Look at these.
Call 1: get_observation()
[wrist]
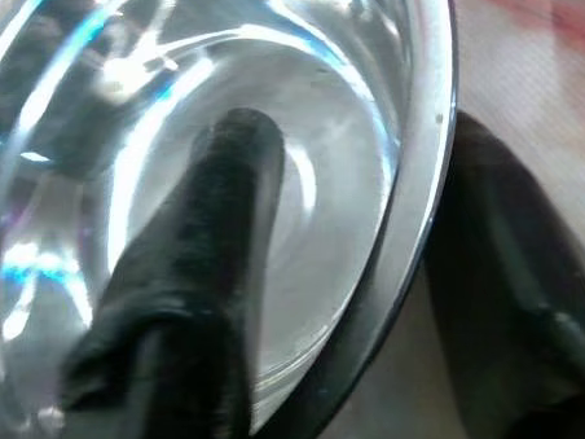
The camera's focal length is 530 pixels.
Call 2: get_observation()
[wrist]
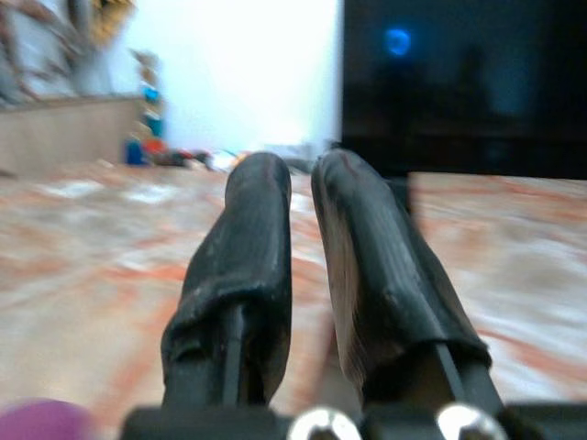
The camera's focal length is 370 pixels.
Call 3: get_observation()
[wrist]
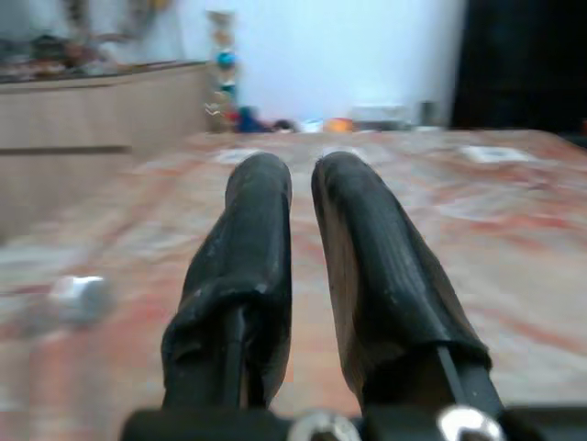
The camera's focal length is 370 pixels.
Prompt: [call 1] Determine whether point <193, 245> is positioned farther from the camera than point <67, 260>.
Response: no

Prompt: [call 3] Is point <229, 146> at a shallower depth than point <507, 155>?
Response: no

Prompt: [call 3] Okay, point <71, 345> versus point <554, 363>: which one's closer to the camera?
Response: point <554, 363>

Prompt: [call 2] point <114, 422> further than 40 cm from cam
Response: no

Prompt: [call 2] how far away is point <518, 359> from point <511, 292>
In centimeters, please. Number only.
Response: 11.4

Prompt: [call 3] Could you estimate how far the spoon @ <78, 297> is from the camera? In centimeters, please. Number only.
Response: 32.5

